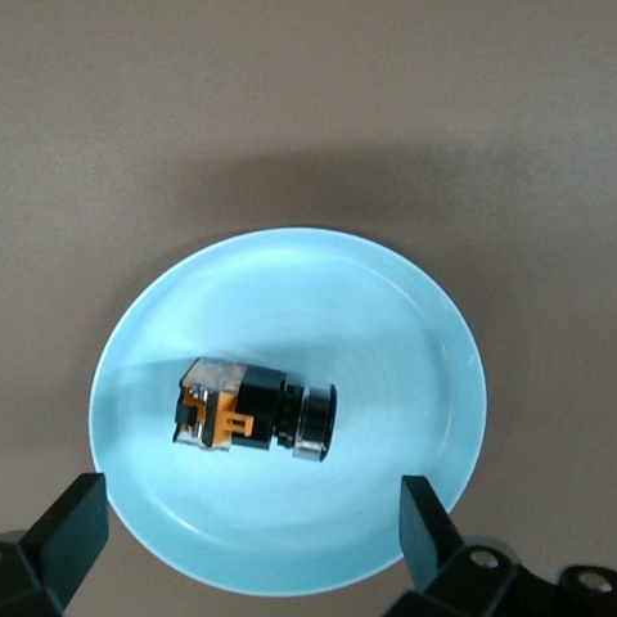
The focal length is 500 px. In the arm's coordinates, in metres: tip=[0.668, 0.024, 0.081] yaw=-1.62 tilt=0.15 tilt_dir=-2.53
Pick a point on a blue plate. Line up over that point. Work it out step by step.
Blue plate: at (287, 514)
Spot straight below the gripper: (249, 440)
Gap right in the picture ≈ 0.018 m
Gap up in the picture ≈ -0.060 m
Picture right, in the arm's axes = (cos(yaw), sin(yaw)) = (cos(-1.62), sin(-1.62)) = (-0.049, -0.999)
Picture up, in the arm's axes = (-sin(yaw), cos(yaw)) = (0.999, -0.049)
Move = gap right × picture right + gap up × picture up = 0.018 × (-0.049, -0.999) + (-0.060) × (0.999, -0.049) = (-0.061, -0.015) m
Goal = tip + move = (0.668, 0.024) + (-0.061, -0.015) = (0.607, 0.009) m
Distance to move = √((-0.061)² + (-0.015)²) = 0.063 m
Lined up already (within 0.02 m)? 0.063 ≥ 0.02, so no
